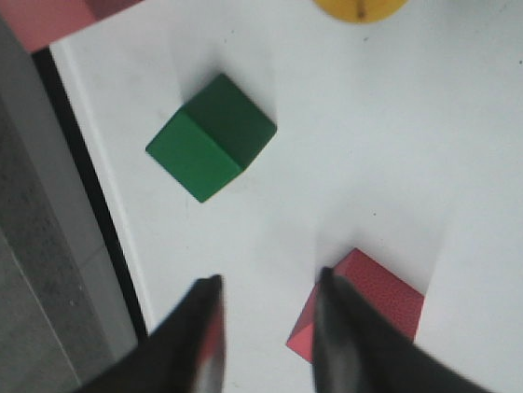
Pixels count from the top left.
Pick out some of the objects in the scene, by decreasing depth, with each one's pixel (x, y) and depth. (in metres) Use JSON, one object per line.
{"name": "red block", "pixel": [400, 303], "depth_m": 0.302}
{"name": "green block", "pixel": [215, 135], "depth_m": 0.243}

